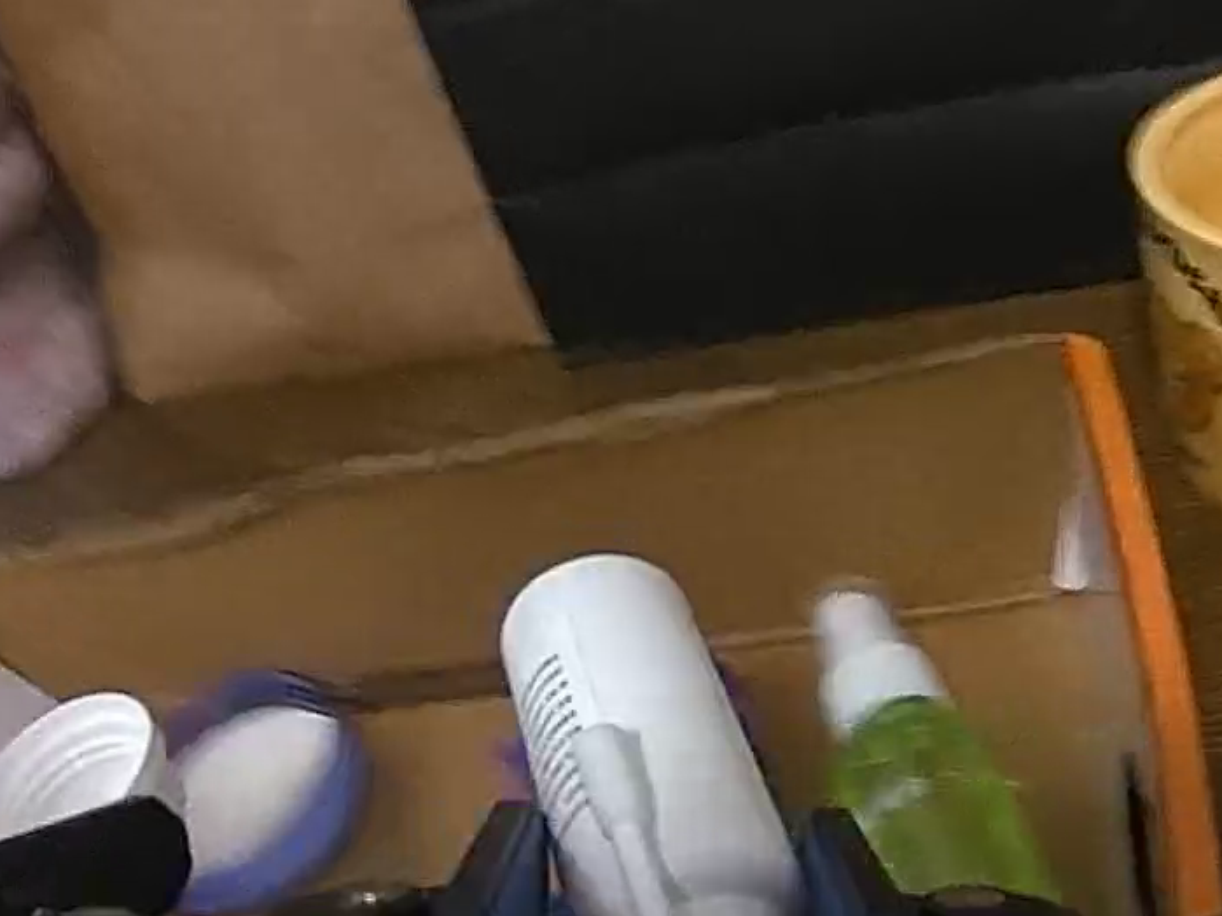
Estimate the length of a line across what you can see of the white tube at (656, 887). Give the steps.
True size ≈ 2.4 cm
Edge pixels: (572, 912), (793, 847)
Size in the image = sqrt((793 - 572)^2 + (912 - 847)^2) = 230 px
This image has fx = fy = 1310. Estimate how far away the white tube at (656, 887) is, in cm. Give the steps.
Distance = focal length * true size / size in the image = 1310 * 2.4 / 230 = 13.7 cm
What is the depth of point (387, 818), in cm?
29.7
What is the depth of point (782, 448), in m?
0.262
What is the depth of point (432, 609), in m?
0.308
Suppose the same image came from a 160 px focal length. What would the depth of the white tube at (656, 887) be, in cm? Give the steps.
Distance = focal length * true size / size in the image = 160 * 2.4 / 230 = 1.7 cm
